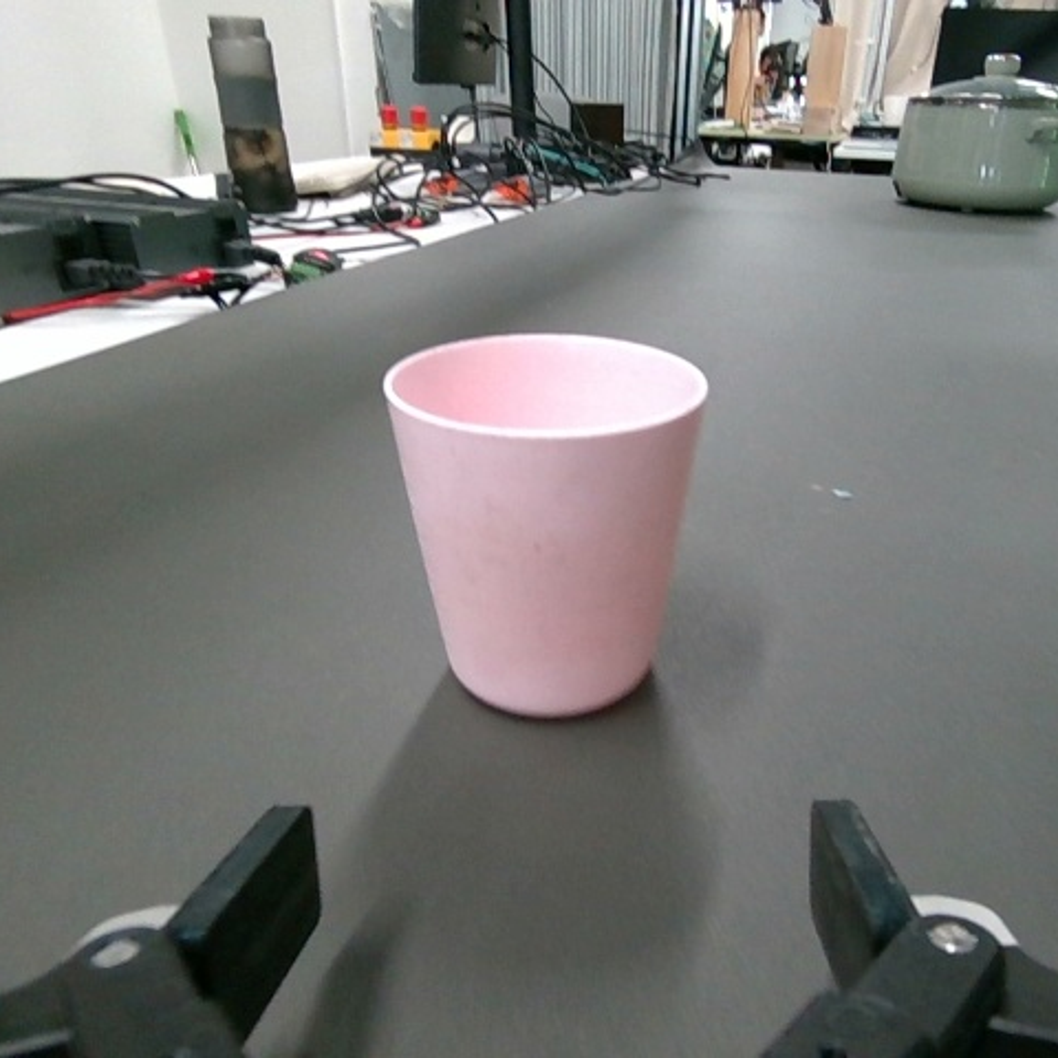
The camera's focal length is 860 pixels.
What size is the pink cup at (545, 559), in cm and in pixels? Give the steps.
Actual size: about 10.2 cm
Endpoints: (545, 336), (545, 717)
Size in pixels = 717 - 336 = 381 px
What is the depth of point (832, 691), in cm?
23.2
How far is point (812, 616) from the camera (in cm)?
26.4
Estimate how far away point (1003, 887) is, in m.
0.17
